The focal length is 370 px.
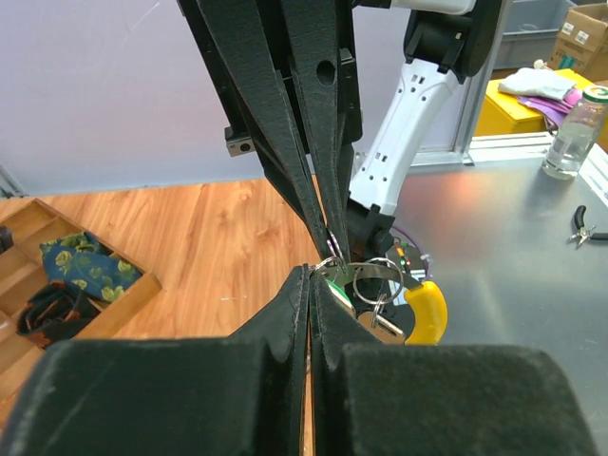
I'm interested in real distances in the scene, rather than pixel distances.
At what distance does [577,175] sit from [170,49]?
816mm

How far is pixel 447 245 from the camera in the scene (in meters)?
0.64

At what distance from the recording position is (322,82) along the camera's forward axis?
15.6cm

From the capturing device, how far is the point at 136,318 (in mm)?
579

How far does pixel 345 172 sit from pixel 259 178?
2.234 ft

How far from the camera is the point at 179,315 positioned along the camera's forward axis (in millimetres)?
578

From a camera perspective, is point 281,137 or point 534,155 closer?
point 281,137

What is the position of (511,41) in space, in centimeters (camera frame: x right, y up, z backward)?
(95.6, 90.1, -173.8)

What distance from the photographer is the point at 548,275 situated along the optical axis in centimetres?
58.6

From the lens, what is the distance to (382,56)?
68.4cm

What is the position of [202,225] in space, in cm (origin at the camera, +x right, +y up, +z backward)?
(-20.5, 1.1, -70.9)

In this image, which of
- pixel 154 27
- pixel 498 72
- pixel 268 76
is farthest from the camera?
pixel 498 72

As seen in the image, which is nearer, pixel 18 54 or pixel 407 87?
pixel 407 87

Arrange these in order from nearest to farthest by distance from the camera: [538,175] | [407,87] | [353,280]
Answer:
[353,280], [407,87], [538,175]

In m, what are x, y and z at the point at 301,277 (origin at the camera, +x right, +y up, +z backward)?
(-0.003, -0.016, -0.130)

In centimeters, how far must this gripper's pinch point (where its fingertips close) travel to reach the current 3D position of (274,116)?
6.9

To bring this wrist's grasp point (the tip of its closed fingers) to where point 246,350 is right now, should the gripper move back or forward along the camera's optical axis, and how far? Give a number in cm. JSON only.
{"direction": "back", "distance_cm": 11.4}

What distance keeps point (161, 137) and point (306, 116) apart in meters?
0.70

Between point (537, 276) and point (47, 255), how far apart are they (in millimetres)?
775

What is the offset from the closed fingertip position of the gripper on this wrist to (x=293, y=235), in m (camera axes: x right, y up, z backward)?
(-0.030, 0.012, -0.529)

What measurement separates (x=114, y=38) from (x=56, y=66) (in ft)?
0.42

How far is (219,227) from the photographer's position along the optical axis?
2.306 feet

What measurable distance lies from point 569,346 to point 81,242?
30.45 inches

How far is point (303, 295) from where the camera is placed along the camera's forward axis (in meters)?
0.11

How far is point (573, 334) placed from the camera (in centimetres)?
51.7

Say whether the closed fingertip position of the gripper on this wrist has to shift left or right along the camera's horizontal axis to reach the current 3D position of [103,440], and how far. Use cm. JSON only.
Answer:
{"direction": "left", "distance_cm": 1.6}

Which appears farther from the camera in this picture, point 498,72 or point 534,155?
point 498,72
